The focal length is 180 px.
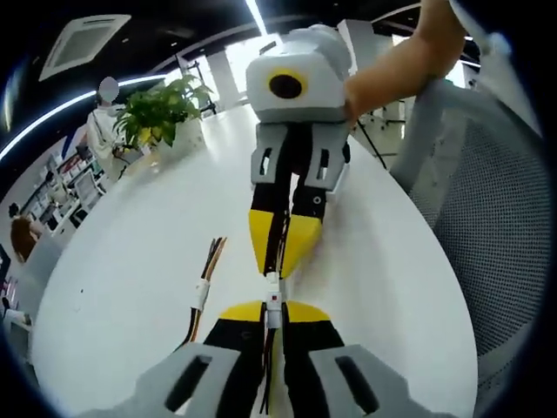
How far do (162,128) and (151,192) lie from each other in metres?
0.216

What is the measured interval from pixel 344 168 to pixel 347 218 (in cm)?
8.7

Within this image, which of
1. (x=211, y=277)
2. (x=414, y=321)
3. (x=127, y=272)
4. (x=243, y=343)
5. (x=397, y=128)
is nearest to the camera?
(x=243, y=343)

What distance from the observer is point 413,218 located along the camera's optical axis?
0.566 feet

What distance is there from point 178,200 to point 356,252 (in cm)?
32.6

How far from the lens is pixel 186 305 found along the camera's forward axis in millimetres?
158

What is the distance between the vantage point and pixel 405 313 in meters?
0.106

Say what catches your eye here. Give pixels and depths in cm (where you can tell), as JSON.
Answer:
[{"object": "mating connector", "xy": [271, 282], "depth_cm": 13.1}, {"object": "white connector", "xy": [272, 302], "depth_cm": 12.2}, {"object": "spare cable", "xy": [201, 292]}, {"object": "table", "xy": [130, 261], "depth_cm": 22.7}]

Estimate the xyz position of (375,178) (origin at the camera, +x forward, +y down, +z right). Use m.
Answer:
(0.242, -0.056, 0.146)

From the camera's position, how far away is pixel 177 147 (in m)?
0.547

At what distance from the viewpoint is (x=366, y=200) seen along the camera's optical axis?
0.213 m

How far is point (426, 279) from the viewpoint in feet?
0.392

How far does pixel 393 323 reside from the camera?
0.342 feet

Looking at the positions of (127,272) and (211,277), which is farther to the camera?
(127,272)

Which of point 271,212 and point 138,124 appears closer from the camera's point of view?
point 271,212

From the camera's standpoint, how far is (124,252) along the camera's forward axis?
0.250 meters

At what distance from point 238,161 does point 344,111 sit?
0.311m

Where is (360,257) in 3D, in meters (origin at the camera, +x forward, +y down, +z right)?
(0.159, 0.039, 0.079)
